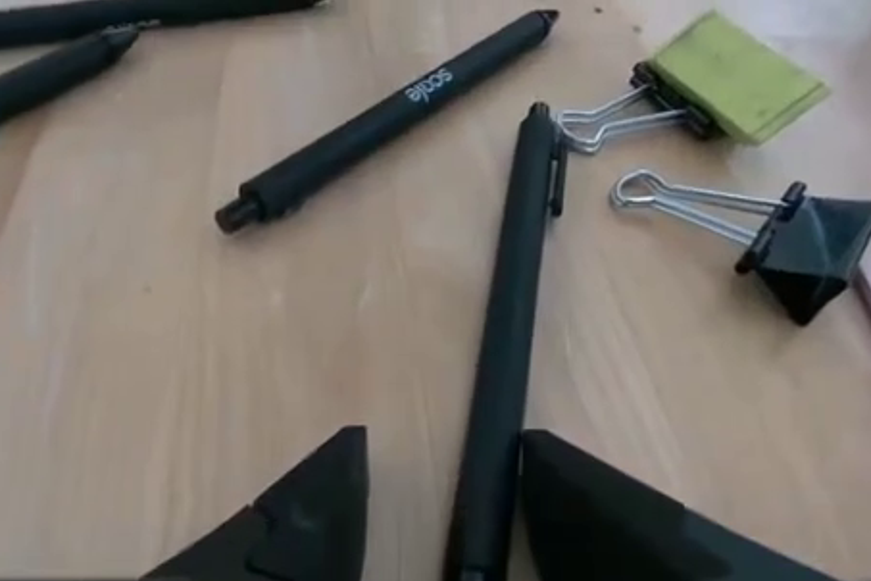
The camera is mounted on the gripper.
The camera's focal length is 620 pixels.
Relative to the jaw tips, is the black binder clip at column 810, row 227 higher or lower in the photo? Higher
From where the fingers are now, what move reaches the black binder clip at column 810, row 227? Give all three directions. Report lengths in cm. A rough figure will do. Right 8 cm, up 3 cm, forward 3 cm
